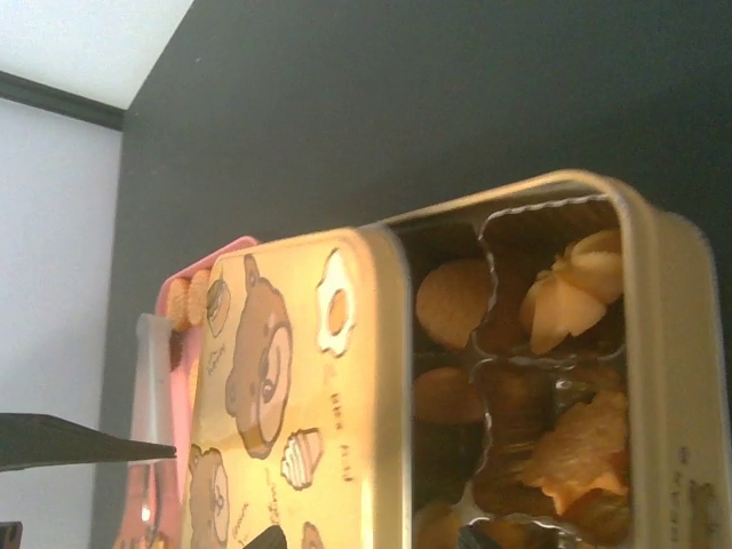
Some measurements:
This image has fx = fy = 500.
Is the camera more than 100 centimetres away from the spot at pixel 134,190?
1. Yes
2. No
2
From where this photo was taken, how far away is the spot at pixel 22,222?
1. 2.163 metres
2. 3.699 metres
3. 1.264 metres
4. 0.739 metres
4
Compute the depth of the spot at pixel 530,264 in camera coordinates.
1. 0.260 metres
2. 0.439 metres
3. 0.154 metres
3
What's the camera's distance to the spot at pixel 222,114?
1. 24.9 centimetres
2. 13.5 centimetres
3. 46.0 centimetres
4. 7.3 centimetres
3
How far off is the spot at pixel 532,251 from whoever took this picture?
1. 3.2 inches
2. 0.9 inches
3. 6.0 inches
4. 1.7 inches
3
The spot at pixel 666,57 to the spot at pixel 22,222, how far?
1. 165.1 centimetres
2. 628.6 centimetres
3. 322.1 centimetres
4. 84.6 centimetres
4
